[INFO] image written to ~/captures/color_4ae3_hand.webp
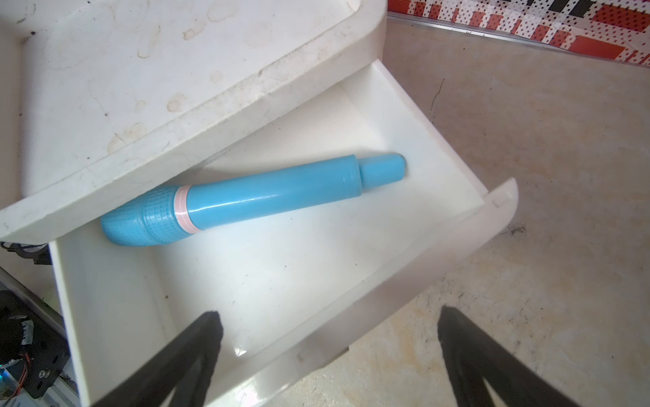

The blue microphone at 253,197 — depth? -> 17.3 cm.
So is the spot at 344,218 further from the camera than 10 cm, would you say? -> Yep.
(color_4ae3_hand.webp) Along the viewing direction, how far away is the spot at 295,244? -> 18.5 cm.
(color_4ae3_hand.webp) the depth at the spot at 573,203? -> 31.9 cm.
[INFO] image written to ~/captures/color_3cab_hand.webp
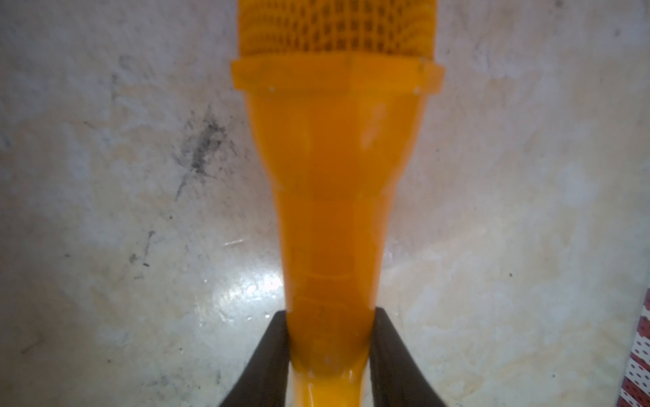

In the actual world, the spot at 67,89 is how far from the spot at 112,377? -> 12.8 cm.
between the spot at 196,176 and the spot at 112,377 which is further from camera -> The spot at 112,377.
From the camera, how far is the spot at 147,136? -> 8.4 cm.
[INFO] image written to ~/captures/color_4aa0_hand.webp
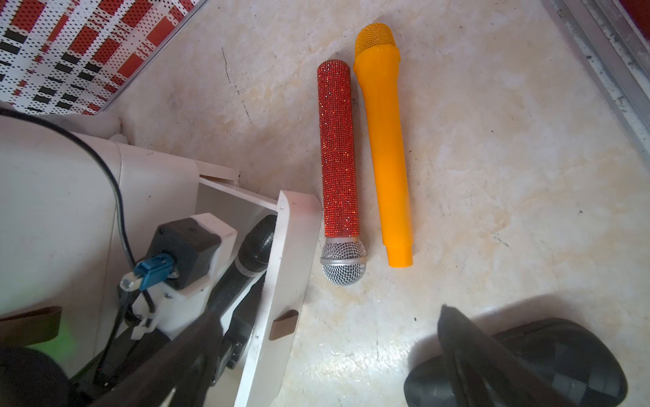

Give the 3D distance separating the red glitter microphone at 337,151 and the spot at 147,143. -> 42.9 cm.
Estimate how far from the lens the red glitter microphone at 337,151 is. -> 25.4 cm.
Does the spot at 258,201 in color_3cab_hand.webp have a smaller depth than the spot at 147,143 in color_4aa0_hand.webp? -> Yep.
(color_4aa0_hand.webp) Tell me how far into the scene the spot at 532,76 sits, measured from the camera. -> 21.4 cm.
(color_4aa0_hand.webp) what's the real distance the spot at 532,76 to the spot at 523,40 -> 3.6 cm.
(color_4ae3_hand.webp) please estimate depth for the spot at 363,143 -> 20.0 cm.
